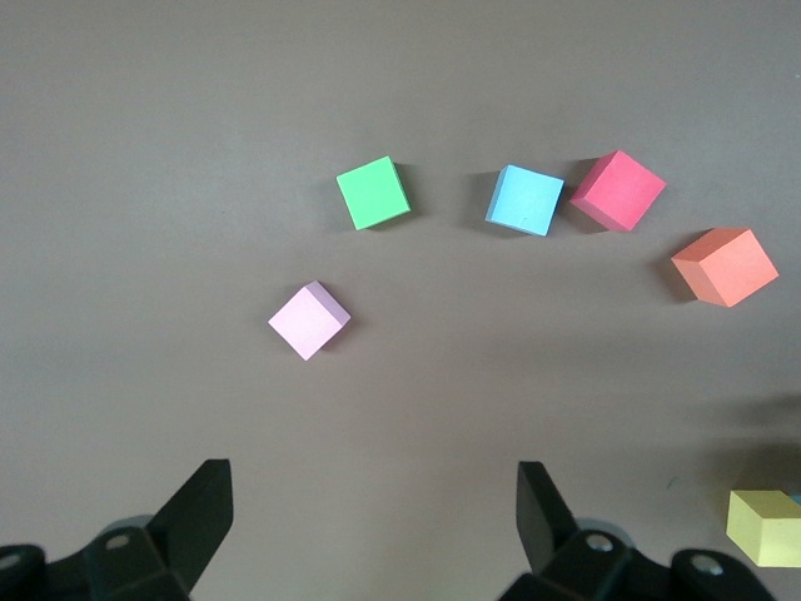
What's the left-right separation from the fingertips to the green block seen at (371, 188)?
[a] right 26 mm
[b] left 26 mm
b
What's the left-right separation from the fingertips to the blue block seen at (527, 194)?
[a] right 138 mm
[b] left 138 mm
a
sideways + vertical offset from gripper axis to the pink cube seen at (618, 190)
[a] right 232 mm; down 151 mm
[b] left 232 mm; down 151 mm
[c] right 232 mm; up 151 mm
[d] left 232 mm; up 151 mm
c
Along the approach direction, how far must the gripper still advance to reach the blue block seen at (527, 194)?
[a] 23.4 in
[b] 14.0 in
b
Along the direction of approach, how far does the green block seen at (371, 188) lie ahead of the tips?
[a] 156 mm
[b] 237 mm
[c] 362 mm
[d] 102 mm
c
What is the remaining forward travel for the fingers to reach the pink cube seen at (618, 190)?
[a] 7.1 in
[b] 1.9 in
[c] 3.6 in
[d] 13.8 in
d
